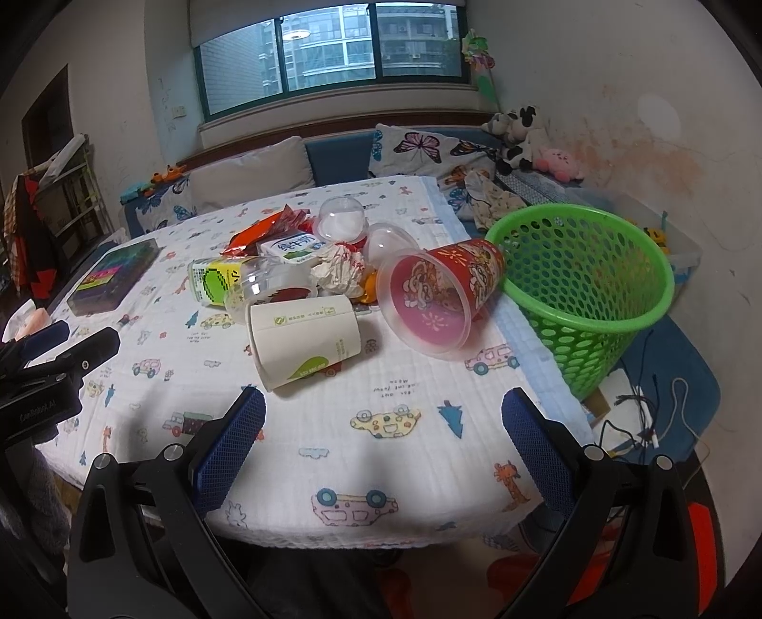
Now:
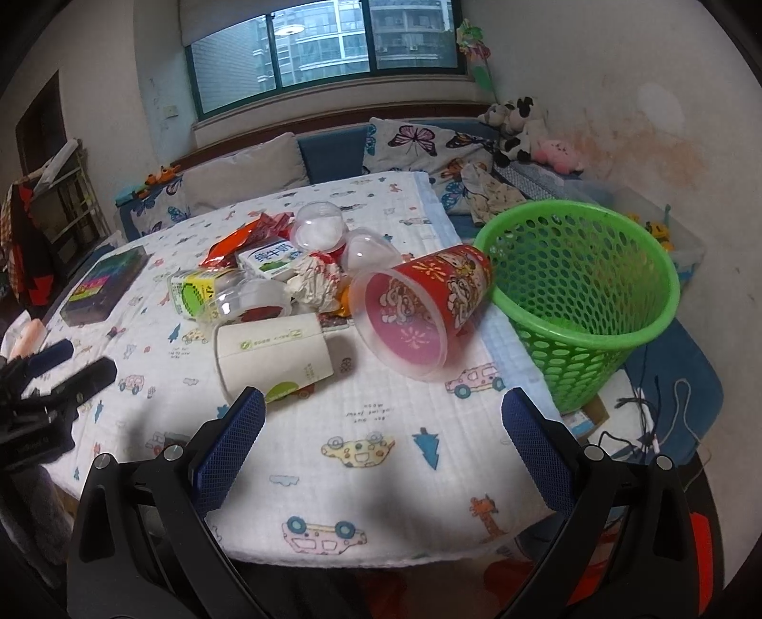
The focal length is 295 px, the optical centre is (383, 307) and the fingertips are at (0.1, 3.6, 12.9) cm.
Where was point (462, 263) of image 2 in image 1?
[479, 253]
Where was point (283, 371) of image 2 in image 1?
[316, 345]
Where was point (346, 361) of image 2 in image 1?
[370, 342]
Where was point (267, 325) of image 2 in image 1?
[300, 303]
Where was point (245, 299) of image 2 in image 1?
[273, 282]
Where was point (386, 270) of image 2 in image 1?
[415, 253]
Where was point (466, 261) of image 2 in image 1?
[482, 251]
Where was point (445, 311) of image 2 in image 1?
[468, 291]
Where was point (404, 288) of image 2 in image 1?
[424, 276]
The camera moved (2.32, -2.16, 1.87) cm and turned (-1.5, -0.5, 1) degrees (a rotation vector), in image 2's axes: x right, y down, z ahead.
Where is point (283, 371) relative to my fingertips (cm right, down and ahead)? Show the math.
Match in image 1: (316, 345)
Lens distortion: too large to triangulate
Depth ≈ 19.8 cm
Right of the camera ≈ -7.1 cm
Down from the camera ≈ 4.6 cm
From the fingertips = (right, down, depth) − fingertips = (-7.1, 4.6, 19.8) − (0.1, 3.6, 12.9) = (-7.2, 1.0, 6.9) cm
Would closing now pinch that exact spot? no
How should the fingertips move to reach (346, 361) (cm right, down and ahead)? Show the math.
Match in image 1: (370, 342)
Lens distortion: small
Corrected for the turn = (370, 342) rotated by (1.5, 0.5, -1) degrees = (373, 334)
Shift in x = 373 − 346 = 27 px
Pixels from centre = 373 − 383 = -10 px
Depth = (focal length × move right − pixels from centre × move ahead) / shift = (295 × 2.32 − (-10) × 1.87) / 27 = (684.4 − (-18.7)) / 27 = 703.1 / 27 = 26.0 cm
Right of the camera = (x − centre x) × depth / focal length = (346 − 383) × 26.0 / 295 = -3.3 cm
Down from the camera = (y − centre y) × depth / focal length = (361 − 307) × 26.0 / 295 = 4.8 cm
From the fingertips = (right, down, depth) − fingertips = (-3.3, 4.8, 26.0) − (0.1, 3.6, 12.9) = (-3.4, 1.2, 13.1) cm
Would closing now pinch that exact spot? no
